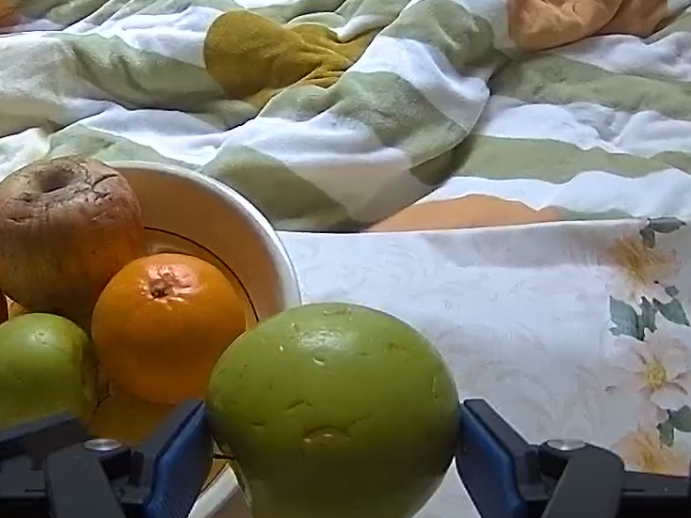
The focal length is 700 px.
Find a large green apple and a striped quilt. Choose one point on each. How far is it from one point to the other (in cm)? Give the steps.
Large green apple: at (331, 404), depth ≈ 11.5 cm
Striped quilt: at (394, 65), depth ≈ 59.4 cm
Offset in the image plane ≈ 19.2 cm
Depth offset = 59.4 - 11.5 = 47.9 cm
Total distance = √(offset in the image plane² + depth offset²) = √(19.2² + 47.9²) = 51.6 cm
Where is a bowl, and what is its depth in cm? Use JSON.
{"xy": [190, 213], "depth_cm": 30.9}
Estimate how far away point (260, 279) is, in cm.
27.5
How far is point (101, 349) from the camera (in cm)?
24.7
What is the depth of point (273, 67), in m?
0.657
